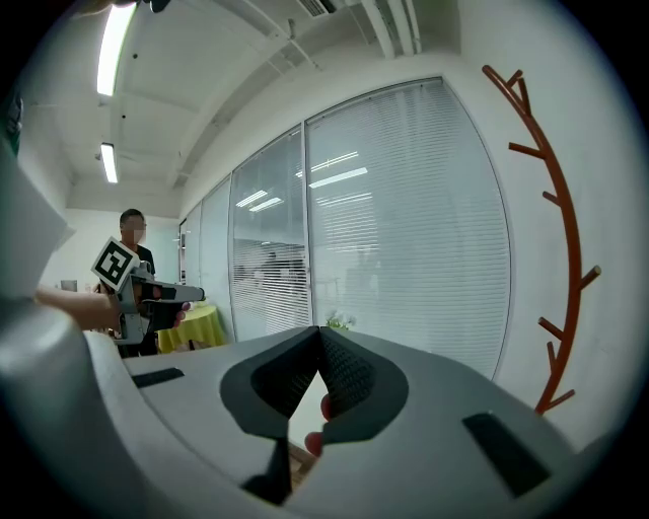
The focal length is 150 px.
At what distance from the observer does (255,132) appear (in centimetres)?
139.3

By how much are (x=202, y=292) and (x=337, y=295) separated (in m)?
0.737

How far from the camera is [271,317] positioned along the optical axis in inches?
46.38

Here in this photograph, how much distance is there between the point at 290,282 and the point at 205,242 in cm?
182.3

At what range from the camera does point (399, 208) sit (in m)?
0.717

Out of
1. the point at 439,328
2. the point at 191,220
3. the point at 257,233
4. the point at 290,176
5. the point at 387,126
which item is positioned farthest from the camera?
the point at 191,220

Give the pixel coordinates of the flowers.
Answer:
(340, 322)

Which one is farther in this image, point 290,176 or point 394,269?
point 290,176

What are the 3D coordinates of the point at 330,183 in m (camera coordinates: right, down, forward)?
(0.048, -0.454, 0.923)

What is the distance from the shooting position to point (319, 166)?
0.966 metres

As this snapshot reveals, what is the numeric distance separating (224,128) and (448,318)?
369.1 cm

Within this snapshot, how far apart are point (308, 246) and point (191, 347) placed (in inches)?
81.49

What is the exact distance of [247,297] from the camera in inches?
53.04

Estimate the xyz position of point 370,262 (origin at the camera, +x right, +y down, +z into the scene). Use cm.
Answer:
(25.6, 3.7, 79.1)

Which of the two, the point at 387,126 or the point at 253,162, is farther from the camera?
the point at 253,162

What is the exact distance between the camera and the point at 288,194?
1093mm

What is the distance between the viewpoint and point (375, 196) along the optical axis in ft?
2.558

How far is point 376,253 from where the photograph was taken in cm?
77.4
